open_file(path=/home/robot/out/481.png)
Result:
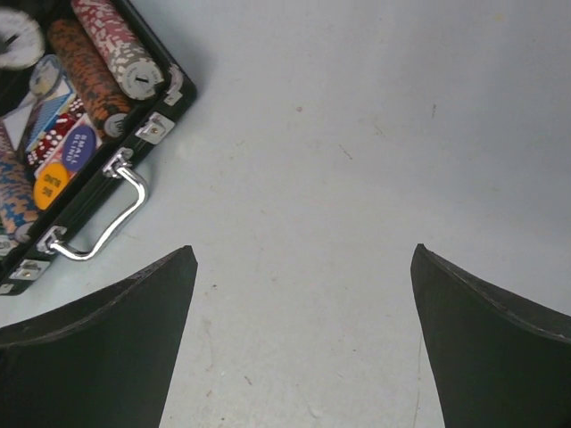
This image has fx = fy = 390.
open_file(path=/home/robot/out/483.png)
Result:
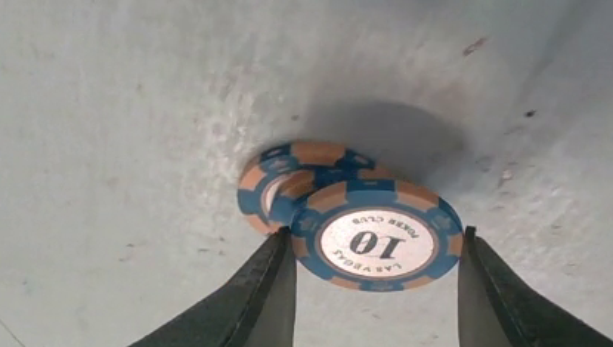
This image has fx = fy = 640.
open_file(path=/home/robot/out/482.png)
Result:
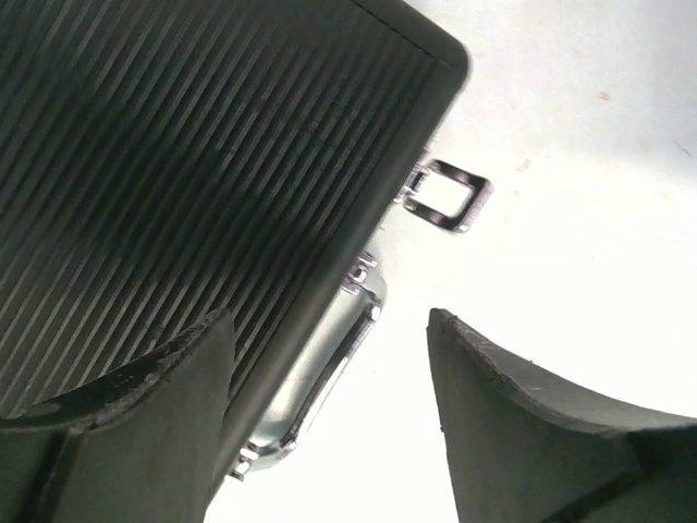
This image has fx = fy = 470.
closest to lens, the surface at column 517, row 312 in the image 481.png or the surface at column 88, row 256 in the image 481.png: surface at column 517, row 312 in the image 481.png
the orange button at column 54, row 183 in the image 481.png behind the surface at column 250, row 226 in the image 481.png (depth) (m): 0.081
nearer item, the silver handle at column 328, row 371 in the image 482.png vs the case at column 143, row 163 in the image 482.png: case
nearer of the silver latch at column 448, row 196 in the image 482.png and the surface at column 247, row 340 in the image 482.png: surface at column 247, row 340 in the image 482.png
